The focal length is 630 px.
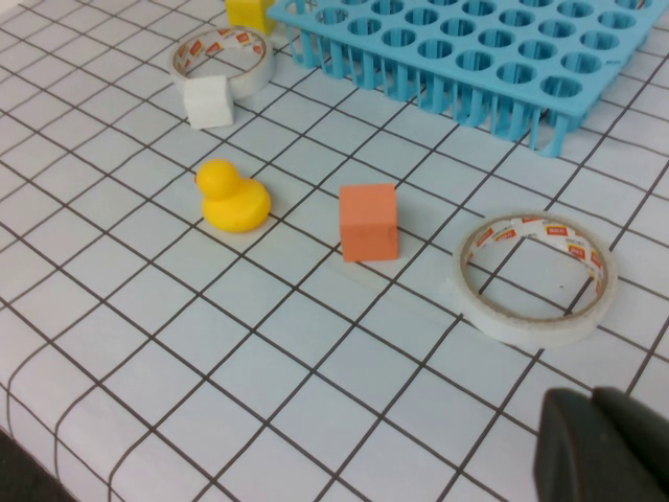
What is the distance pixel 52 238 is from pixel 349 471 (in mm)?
272

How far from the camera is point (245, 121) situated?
20.68 inches

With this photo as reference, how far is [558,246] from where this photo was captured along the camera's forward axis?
15.94 inches

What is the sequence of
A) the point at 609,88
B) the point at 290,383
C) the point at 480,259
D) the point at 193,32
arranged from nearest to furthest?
1. the point at 290,383
2. the point at 480,259
3. the point at 609,88
4. the point at 193,32

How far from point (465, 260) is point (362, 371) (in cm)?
9.5

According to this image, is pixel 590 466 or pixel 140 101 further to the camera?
pixel 140 101

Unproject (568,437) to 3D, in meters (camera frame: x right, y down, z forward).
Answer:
(0.036, 0.027, 0.094)

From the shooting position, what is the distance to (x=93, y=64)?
59.9 centimetres

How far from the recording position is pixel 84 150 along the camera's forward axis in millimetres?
518

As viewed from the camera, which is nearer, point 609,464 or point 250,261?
point 609,464

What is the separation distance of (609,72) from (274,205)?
0.249m

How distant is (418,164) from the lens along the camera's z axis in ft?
1.541

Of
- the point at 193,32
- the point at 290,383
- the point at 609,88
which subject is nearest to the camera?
the point at 290,383

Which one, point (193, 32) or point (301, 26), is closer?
point (301, 26)

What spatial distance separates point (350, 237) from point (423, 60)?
6.59 inches

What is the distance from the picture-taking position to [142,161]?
1.649 ft

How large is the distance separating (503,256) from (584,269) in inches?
1.92

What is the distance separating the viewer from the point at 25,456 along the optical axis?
40.2cm

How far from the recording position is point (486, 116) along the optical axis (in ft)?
1.610

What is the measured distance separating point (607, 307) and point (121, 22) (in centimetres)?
53.4

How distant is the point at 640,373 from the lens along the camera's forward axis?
34.7 cm

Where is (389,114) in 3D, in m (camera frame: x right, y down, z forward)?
(0.052, -0.116, 0.513)

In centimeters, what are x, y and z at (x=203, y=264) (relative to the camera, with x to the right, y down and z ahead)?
(-8.2, 0.4, 42.4)
